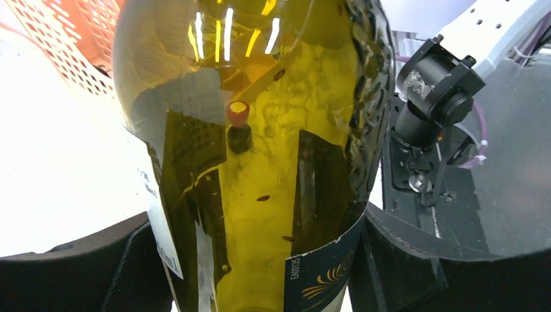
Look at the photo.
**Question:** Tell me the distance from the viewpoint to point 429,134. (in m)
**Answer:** Seen from the camera, point 429,134 lies at a depth of 0.393 m.

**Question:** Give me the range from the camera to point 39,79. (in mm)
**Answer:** The distance between the lens and point 39,79 is 491 mm.

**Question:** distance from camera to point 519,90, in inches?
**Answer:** From the viewpoint of this photo, point 519,90 is 20.2 in away.

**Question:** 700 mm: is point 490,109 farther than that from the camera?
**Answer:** No.

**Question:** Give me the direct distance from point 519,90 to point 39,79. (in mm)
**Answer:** The real-world distance between point 519,90 and point 39,79 is approximately 867 mm.

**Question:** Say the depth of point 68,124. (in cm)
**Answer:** The estimated depth of point 68,124 from the camera is 43.2 cm.

